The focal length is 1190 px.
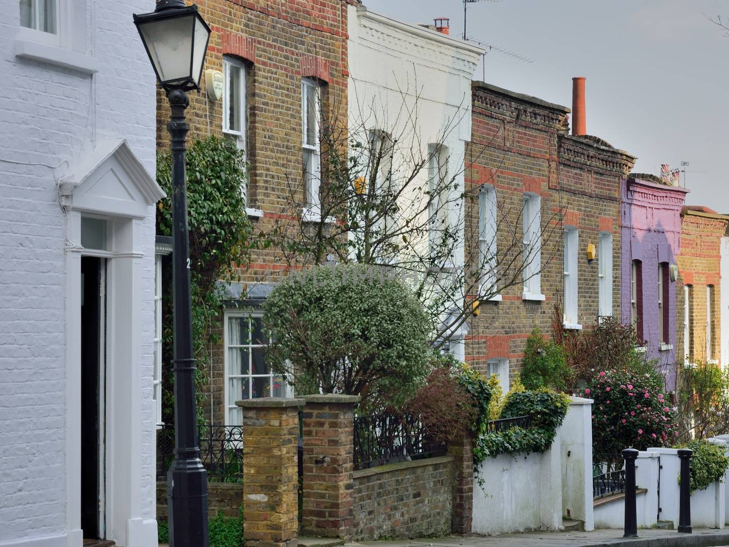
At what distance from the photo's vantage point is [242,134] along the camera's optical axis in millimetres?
16013

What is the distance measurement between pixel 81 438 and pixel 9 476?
1276 mm

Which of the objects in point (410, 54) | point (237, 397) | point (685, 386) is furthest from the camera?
point (685, 386)

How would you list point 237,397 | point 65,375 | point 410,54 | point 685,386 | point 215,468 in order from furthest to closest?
point 685,386 > point 410,54 > point 237,397 > point 215,468 > point 65,375

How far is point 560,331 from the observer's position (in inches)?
965

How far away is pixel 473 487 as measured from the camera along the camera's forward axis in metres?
15.3

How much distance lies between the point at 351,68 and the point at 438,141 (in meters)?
2.63

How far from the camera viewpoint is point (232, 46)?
15.8 m

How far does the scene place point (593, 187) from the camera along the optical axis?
26.6 m

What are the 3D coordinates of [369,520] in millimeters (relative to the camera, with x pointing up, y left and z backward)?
(-2666, -56, -12821)

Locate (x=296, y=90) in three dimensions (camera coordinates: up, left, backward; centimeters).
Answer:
(262, 96, -1699)

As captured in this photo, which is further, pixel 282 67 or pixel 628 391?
pixel 628 391

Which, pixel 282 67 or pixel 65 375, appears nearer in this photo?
pixel 65 375

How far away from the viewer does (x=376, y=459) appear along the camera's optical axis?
1344cm

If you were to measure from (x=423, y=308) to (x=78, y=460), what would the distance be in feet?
18.5

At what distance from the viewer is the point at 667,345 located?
30.9 metres

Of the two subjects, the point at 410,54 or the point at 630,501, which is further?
the point at 410,54

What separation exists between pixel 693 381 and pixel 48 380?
23.3 m

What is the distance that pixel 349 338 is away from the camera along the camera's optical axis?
13.1 meters

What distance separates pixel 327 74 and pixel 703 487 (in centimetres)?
1004

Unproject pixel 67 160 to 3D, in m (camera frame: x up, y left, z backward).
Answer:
(1.01, 2.66, -10.71)

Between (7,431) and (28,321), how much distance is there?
37.4 inches

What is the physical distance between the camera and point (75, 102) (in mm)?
10880
